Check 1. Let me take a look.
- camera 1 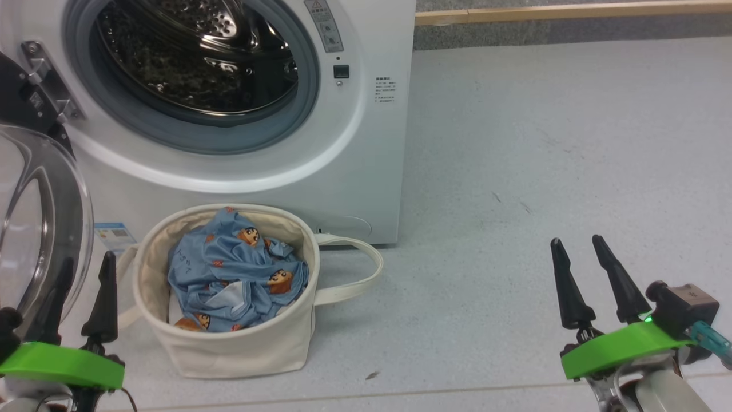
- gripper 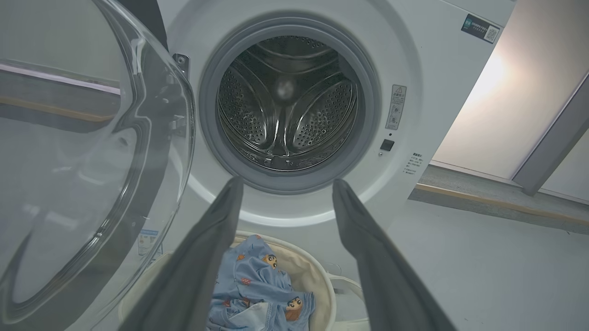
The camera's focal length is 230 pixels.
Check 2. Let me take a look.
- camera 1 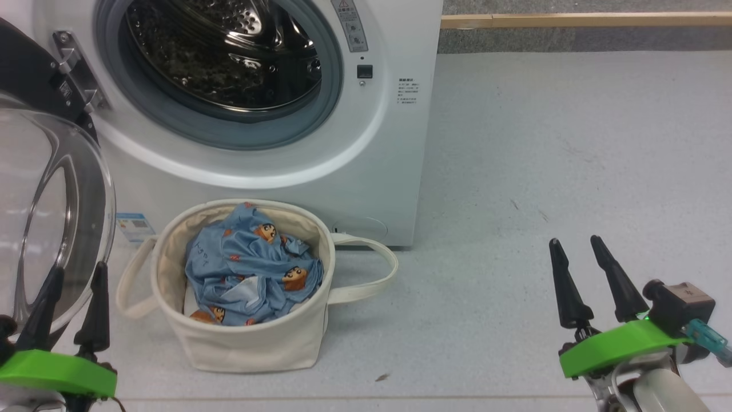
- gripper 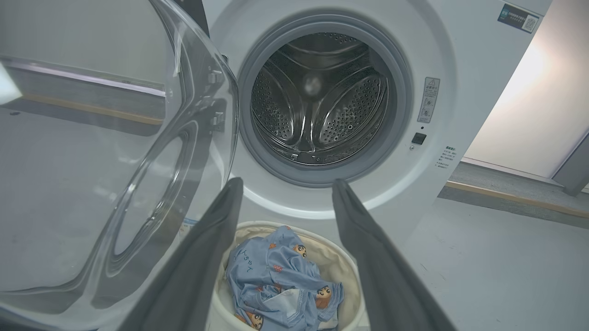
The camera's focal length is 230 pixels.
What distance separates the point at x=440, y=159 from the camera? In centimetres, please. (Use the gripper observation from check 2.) 45.3 cm from the camera.
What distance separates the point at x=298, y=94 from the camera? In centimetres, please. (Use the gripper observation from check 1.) I'd estimate 74.4 cm.
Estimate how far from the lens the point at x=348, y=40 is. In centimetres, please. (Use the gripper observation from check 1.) Roughly 36.1 cm.
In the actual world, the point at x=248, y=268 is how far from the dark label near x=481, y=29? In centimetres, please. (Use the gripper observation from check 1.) About 58.0 cm.
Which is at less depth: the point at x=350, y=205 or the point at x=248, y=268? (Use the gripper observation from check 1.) It looks like the point at x=350, y=205 is nearer.
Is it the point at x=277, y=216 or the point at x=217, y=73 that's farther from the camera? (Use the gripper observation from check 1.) The point at x=277, y=216 is more distant.
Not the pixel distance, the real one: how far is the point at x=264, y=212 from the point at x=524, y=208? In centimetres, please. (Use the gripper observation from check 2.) Best guess: 155.4 cm.
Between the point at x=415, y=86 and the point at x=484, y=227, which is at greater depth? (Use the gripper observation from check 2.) I'd go with the point at x=484, y=227.
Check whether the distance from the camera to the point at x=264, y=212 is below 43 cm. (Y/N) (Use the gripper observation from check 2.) N
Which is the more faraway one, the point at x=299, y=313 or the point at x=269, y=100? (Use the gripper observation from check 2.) I'd go with the point at x=269, y=100.
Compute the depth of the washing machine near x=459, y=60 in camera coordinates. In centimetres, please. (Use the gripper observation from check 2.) Depth: 36.5 cm.
